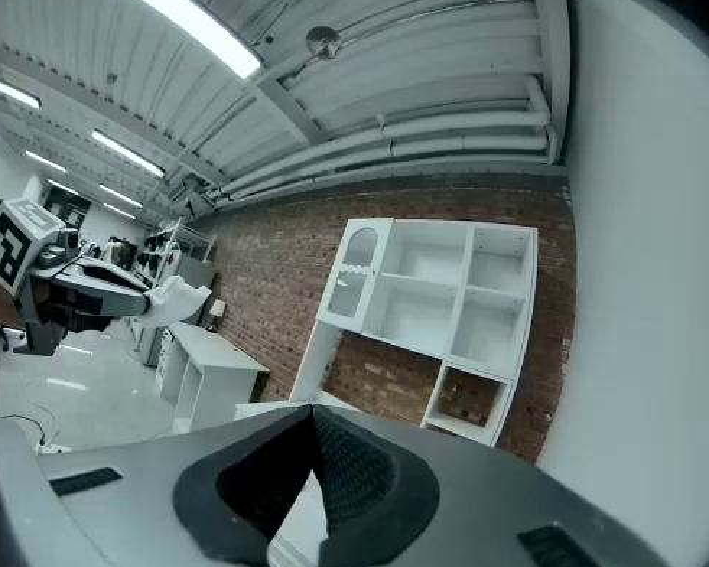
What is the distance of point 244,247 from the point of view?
7.938 feet

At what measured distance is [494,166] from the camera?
137.5 centimetres

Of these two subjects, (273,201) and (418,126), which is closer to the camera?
(418,126)

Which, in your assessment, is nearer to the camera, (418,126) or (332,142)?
(418,126)

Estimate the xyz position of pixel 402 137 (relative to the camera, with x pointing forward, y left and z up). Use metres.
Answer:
(1.443, -0.365, 1.038)

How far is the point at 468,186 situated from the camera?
1.428 metres

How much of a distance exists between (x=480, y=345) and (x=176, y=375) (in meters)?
2.421

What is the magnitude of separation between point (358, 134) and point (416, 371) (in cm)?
157.9

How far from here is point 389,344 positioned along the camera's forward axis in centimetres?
131.8

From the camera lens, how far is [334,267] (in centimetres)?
128.8

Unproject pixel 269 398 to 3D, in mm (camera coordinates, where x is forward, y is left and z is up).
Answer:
(1544, 671, -941)

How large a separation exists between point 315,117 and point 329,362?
206.0cm

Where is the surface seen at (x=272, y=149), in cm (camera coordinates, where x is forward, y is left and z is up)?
(214.4, 86.2, 151.7)

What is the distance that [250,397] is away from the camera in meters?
1.624

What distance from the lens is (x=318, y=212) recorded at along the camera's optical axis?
78.97 inches

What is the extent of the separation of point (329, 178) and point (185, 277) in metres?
1.986

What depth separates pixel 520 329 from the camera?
82.2 centimetres

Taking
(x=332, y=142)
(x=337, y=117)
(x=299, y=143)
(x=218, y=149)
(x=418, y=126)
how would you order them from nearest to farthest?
(x=418, y=126), (x=332, y=142), (x=337, y=117), (x=299, y=143), (x=218, y=149)

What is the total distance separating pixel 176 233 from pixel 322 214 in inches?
82.57

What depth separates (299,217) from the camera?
6.936 feet

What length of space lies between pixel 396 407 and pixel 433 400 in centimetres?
39.7

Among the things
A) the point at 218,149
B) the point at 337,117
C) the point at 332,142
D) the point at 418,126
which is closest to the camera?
the point at 418,126

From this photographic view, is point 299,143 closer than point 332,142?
No
